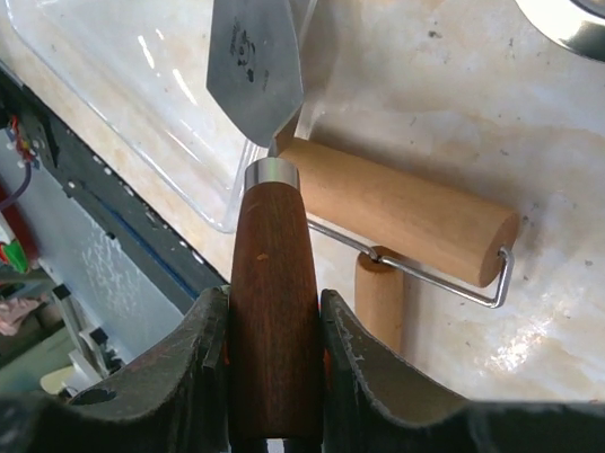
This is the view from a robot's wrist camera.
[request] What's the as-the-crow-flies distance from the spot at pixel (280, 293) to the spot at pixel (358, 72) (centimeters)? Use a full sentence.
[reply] The distance separating the spot at pixel (280, 293) and the spot at pixel (358, 72) is roughly 10.8 cm.
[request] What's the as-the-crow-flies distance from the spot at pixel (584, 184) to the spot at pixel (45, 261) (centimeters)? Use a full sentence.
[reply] The distance separating the spot at pixel (584, 184) and the spot at pixel (45, 261) is roughly 96.4 cm.
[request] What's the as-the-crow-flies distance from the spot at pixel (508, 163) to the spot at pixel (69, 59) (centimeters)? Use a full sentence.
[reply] The distance separating the spot at pixel (508, 163) and the spot at pixel (69, 59) is roughly 34.2 cm.
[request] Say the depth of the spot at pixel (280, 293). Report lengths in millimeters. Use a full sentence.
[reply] The camera is separated from the spot at pixel (280, 293) by 124 mm.
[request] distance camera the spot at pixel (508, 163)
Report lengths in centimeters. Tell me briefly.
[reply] The depth of the spot at pixel (508, 163) is 17.1 cm.
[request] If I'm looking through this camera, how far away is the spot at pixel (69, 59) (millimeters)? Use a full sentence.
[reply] The spot at pixel (69, 59) has a depth from the camera of 374 mm.
